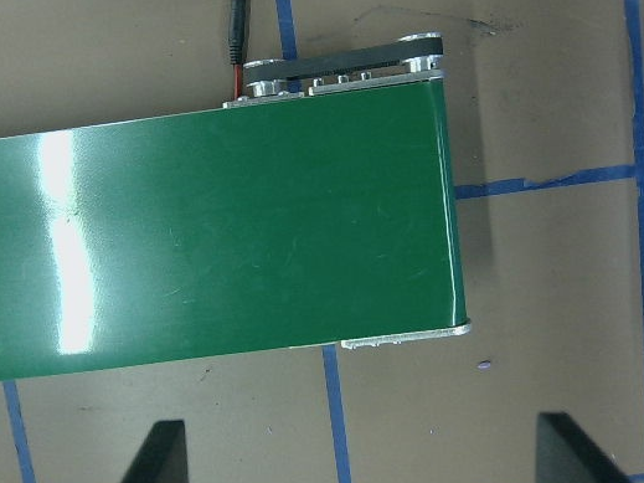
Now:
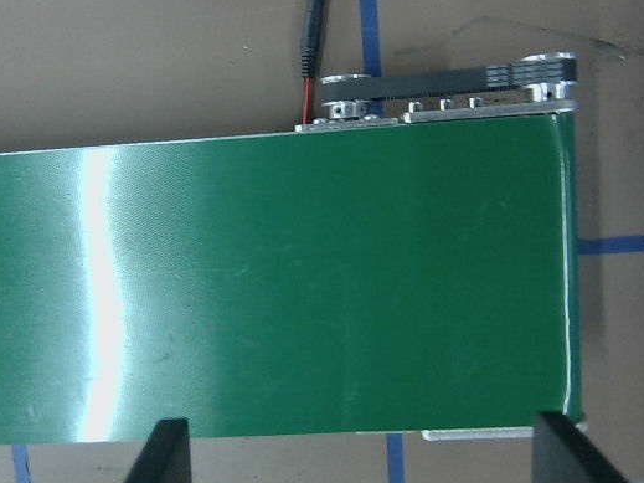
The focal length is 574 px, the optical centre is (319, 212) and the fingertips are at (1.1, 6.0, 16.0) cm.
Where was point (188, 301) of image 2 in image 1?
[142, 251]
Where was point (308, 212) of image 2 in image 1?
[235, 172]
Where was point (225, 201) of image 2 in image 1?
[166, 168]
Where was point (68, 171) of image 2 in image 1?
[32, 153]
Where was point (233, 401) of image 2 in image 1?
[183, 329]
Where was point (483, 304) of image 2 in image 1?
[382, 236]
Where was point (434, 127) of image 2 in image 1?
[332, 97]
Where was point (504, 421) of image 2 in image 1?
[405, 328]
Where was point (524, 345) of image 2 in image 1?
[417, 267]
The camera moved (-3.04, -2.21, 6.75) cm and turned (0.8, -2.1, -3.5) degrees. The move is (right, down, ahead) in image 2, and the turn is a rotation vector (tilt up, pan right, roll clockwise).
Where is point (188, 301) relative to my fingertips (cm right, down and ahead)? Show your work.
Match in image 1: (142, 251)
Lens distortion: small
Corrected for the turn = (142, 251) rotated by (-0.8, 2.1, 3.5) degrees = (162, 248)
Disparity in y = 248 - 301 = -53 px
Pixels from centre = 248 - 212 = 36 px
Depth = (focal length · move down - pixels from centre · move ahead) / disparity = (574 · (-2.21) - 36 · 6.75) / (-53) = (-1268.54 - 243) / (-53) = -1511.54 / (-53) = 28.5 cm
Right of the camera = (x - centre x) · depth / focal length = (188 - 319) · 28.5 / 574 = -6.5 cm
Down from the camera = (y - centre y) · depth / focal length = (301 - 212) · 28.5 / 574 = 4.4 cm
From the fingertips = (right, down, depth) - fingertips = (-6.5, 4.4, 28.5) - (1.1, 6.0, 16.0) = (-7.6, -1.6, 12.5) cm
Between the fingers? no
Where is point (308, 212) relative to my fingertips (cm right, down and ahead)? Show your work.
Match in image 1: (235, 172)
Lens distortion: small
Corrected for the turn = (235, 172) rotated by (-0.8, 2.1, 3.5) degrees = (259, 176)
Disparity in x = 259 - 308 = -49 px
Pixels from centre = 259 - 319 = -60 px
Depth = (focal length · move right - pixels from centre · move ahead) / disparity = (574 · (-3.04) - (-60) · 6.75) / (-49) = (-1744.96 - (-405)) / (-49) = -1339.96 / (-49) = 27.3 cm
Right of the camera = (x - centre x) · depth / focal length = (308 - 319) · 27.3 / 574 = -0.5 cm
Down from the camera = (y - centre y) · depth / focal length = (212 - 212) · 27.3 / 574 = 0.0 cm
From the fingertips = (right, down, depth) - fingertips = (-0.5, 0.0, 27.3) - (1.1, 6.0, 16.0) = (-1.6, -6.0, 11.3) cm
Between the fingers? no
